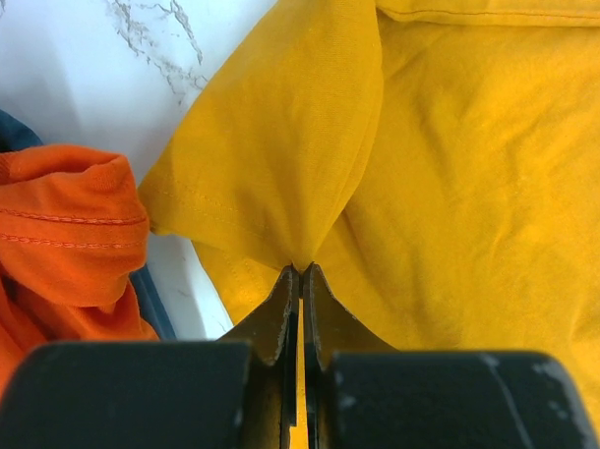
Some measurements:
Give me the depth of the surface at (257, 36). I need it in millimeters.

152

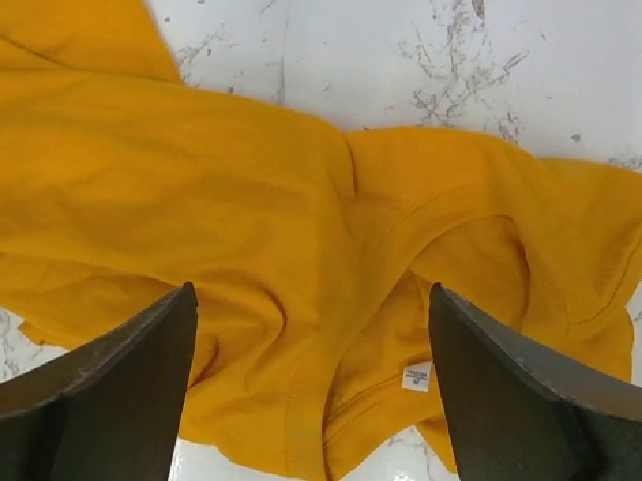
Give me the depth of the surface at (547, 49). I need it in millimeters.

307

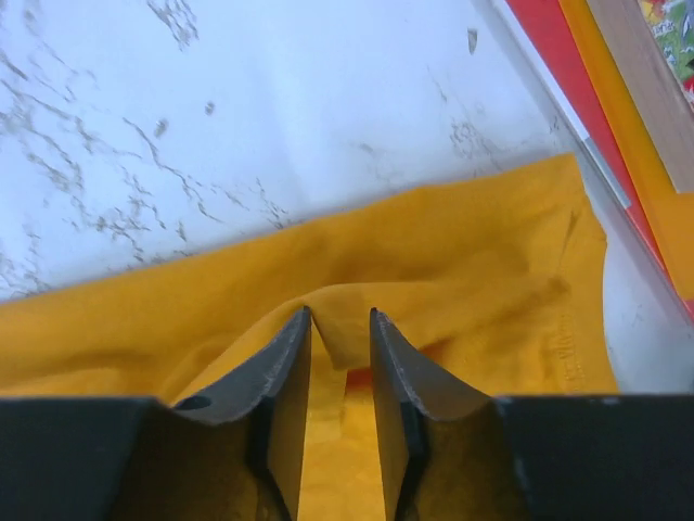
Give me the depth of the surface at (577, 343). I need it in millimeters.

228

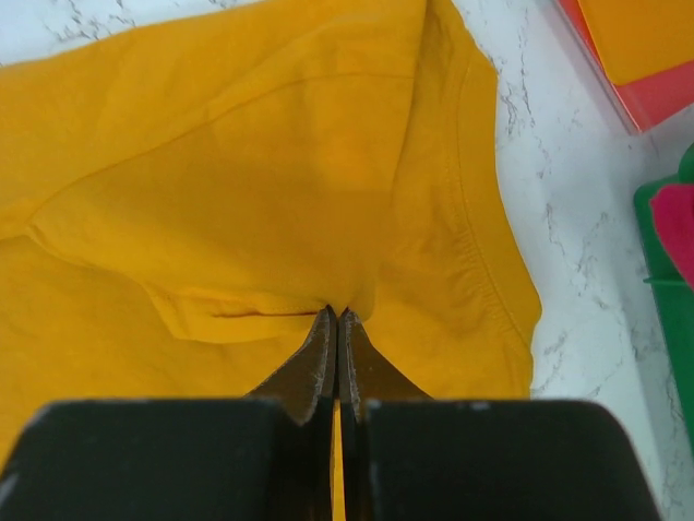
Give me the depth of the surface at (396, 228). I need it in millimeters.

219

